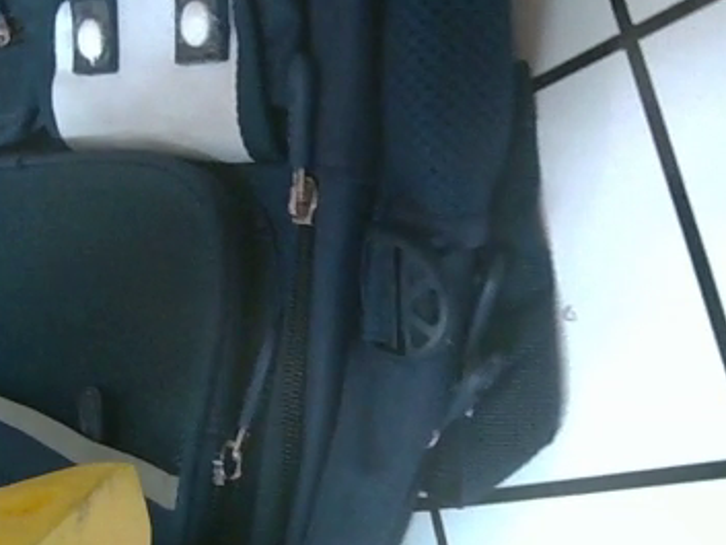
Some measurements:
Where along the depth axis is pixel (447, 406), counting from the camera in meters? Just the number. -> 0.204
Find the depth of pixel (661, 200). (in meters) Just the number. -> 0.181
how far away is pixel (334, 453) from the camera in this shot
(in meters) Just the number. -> 0.218
